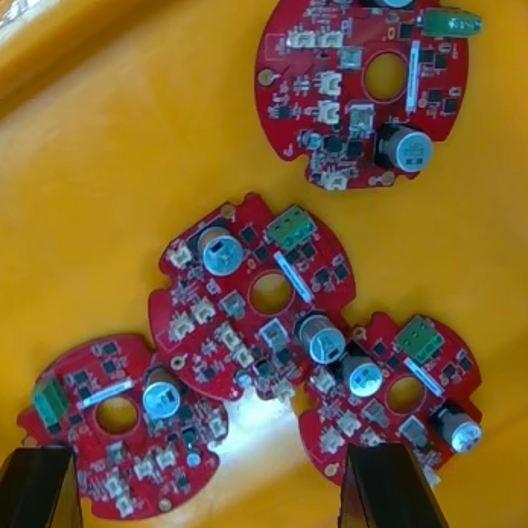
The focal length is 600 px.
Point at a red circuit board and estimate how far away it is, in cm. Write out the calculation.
Location: (149, 467)
Endpoints: (67, 353), (190, 496)
Size in pixels = √((190 − 67)² + (496 − 353)²) = 189 px
Physical size ≈ 8.9 cm
Distance = focal length × physical size ÷ size in pixels = 600 × 8.9 ÷ 189 = 28.3 cm
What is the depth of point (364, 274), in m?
0.268
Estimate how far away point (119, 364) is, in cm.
26.8
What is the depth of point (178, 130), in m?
0.242
